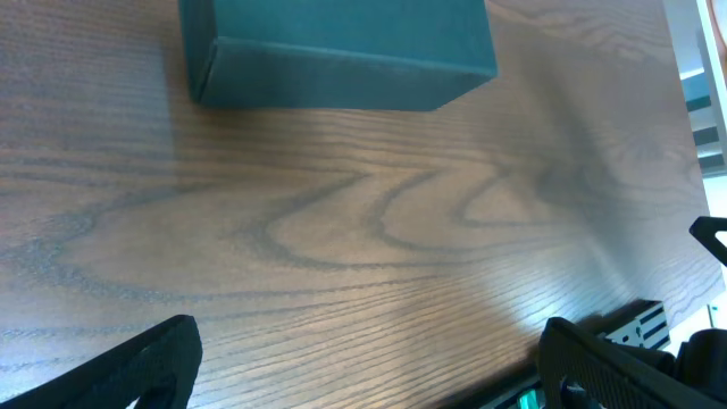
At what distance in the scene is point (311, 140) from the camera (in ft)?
0.920

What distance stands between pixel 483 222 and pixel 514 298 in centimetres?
8.8

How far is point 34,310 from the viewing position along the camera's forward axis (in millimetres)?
185

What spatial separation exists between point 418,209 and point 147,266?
0.211 m

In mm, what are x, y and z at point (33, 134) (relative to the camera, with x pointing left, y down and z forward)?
(176, -37, 193)

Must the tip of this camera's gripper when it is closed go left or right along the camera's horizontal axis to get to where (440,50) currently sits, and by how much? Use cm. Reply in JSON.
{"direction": "right", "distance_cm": 5.0}

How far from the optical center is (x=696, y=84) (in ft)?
2.633

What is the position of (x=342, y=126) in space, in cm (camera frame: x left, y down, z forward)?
(1.9, -6.3, 29.6)

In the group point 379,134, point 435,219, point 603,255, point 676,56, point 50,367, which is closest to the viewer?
point 50,367

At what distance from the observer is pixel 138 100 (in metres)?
0.221

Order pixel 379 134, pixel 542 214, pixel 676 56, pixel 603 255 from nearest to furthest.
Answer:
pixel 379 134 → pixel 542 214 → pixel 603 255 → pixel 676 56

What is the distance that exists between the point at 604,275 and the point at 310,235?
422mm

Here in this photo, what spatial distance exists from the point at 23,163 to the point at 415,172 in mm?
263

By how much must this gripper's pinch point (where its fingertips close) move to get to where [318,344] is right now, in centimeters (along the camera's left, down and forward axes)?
(3.3, 6.6, 16.7)

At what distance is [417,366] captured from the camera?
305 millimetres

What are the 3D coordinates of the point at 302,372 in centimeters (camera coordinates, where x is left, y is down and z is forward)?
(4.4, 11.5, 25.4)

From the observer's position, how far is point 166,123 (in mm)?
228

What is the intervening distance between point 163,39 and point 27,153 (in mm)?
102

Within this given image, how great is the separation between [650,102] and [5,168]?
2.768ft

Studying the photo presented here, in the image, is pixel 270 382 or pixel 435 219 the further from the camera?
pixel 435 219

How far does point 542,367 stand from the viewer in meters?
0.094

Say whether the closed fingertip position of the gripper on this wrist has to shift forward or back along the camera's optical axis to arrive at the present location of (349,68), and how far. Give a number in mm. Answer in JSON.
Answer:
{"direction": "forward", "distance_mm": 124}

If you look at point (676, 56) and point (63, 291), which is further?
point (676, 56)

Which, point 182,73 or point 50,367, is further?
point 182,73

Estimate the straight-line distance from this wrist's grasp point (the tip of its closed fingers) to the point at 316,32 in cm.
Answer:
16.4

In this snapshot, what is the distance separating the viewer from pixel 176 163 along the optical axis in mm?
229

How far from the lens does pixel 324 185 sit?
281 millimetres
